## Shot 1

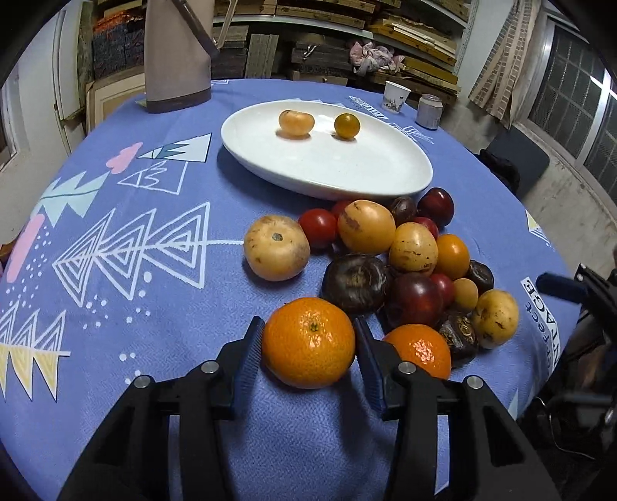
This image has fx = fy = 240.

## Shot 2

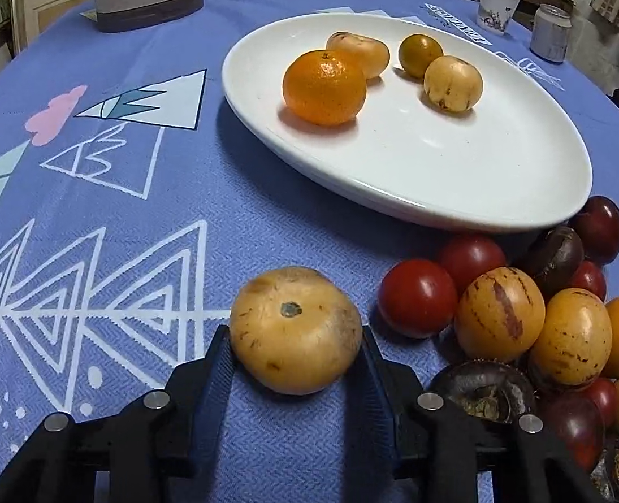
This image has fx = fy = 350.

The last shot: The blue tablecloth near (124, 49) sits 28.8 cm from the camera.
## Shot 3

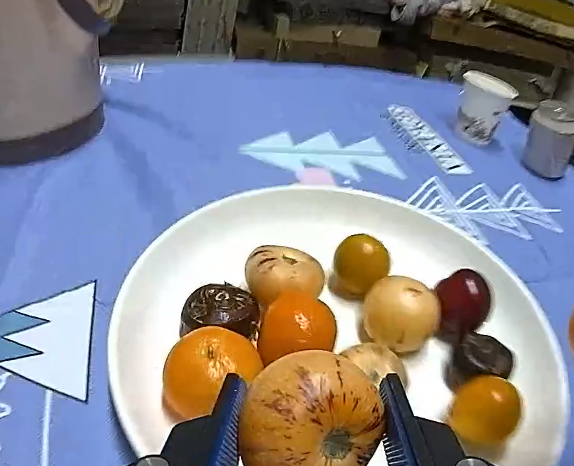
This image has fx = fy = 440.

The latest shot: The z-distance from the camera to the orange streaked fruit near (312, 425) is 9.3 cm.
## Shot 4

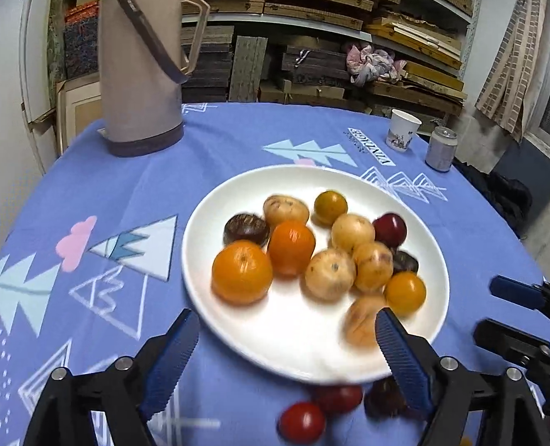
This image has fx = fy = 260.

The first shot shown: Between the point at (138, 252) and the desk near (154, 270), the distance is 2.7 cm.
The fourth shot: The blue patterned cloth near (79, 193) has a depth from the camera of 29.9 cm.
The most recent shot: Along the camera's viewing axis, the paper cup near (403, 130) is 48.7 cm out.
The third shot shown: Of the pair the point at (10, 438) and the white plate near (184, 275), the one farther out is the white plate near (184, 275).
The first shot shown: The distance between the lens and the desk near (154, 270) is 14.5 cm.
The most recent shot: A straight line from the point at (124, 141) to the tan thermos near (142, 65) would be 13.9 cm long.
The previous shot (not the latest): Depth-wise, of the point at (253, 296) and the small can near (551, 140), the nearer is the point at (253, 296).
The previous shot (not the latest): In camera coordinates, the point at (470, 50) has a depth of 134.8 cm.
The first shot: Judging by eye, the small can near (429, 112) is 46.2 cm from the camera.
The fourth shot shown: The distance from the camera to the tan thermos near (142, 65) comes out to 29.7 cm.
